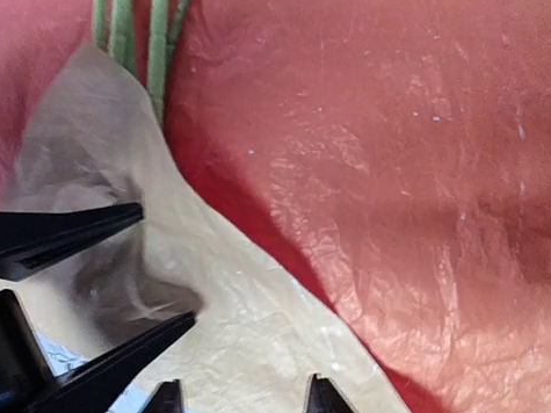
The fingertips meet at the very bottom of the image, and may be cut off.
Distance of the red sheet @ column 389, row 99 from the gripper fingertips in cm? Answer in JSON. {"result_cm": 10.3}
